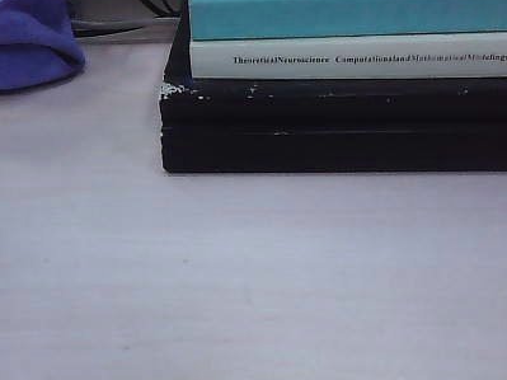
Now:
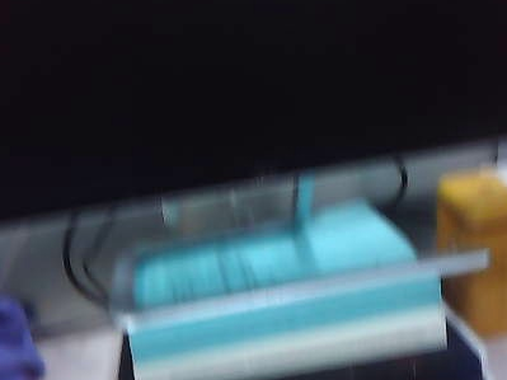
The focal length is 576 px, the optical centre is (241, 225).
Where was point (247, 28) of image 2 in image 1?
out of view
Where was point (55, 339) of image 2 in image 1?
[99, 46]
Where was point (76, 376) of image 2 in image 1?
[119, 77]
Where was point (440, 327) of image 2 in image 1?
out of view
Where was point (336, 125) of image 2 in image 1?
out of view
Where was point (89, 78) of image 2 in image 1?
out of view
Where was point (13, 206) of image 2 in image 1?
out of view
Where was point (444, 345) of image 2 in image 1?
out of view
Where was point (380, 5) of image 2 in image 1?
out of view
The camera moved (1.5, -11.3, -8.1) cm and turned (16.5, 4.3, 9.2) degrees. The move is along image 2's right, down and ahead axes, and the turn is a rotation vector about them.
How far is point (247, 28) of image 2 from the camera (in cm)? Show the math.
Same point in image 1: out of view, so can't triangulate
Depth: about 43.6 cm
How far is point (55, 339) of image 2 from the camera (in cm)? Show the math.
Same point in image 1: (99, 46)
Lens distortion: small
Corrected for the turn = (99, 46) rotated by (-16.5, -4.3, -9.2) degrees = (45, 242)
Parallax in y = 242 - 339 = -97 px
Pixels from centre = 242 - 225 = 17 px
Depth = (focal length * move down - pixels from centre * move ahead) / parallax = (576 * (-11.3) - 17 * (-8.1)) / (-97) = (-6508.8 - (-137.7)) / (-97) = -6371.1 / (-97) = 65.7 cm
